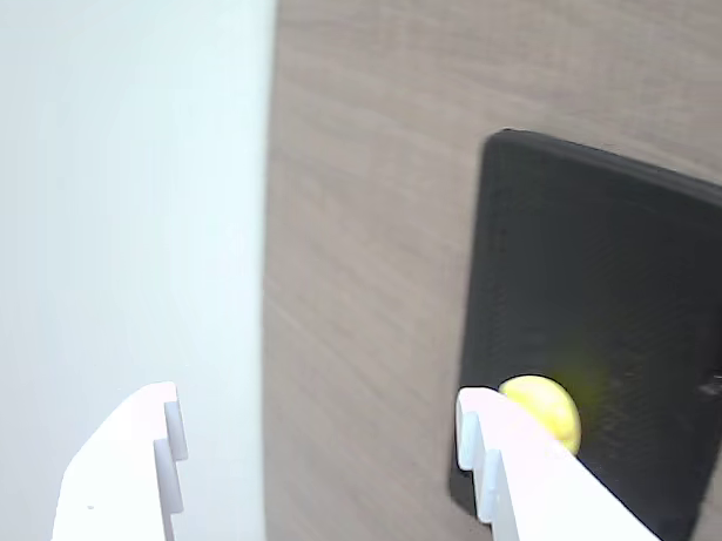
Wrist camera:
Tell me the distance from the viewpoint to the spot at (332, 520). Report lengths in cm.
39.5 centimeters
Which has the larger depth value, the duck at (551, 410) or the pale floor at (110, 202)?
The pale floor
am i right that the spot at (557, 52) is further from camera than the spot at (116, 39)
No
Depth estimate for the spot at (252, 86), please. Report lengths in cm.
37.7 centimeters
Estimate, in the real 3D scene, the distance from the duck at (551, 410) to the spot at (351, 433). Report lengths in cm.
16.4 centimeters
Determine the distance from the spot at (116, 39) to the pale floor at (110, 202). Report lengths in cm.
9.9 centimeters
